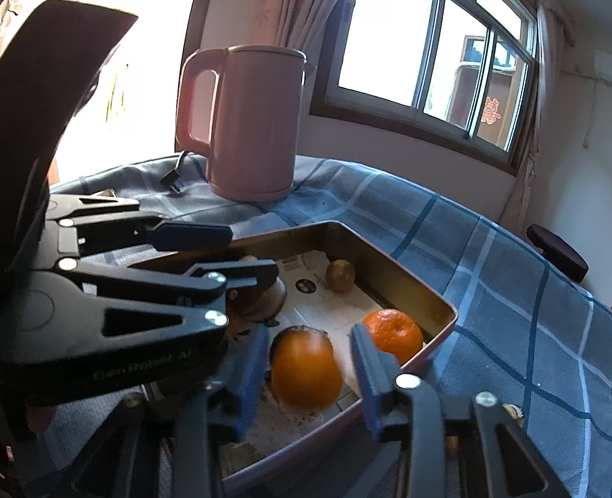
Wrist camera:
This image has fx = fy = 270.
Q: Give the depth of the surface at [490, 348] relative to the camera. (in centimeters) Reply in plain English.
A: Seen from the camera, the surface at [490, 348] lies at a depth of 19.7 centimeters.
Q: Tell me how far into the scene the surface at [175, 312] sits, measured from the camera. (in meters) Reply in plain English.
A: The camera is separated from the surface at [175, 312] by 0.075 meters.
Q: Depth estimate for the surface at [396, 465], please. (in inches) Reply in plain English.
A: The camera is separated from the surface at [396, 465] by 4.3 inches.
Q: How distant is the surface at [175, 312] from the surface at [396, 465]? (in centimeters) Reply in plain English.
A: The straight-line distance between the surface at [396, 465] and the surface at [175, 312] is 14.4 centimeters.
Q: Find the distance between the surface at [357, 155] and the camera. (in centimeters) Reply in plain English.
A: The surface at [357, 155] sits 122.2 centimeters from the camera.
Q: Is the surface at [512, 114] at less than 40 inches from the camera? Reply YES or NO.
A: NO
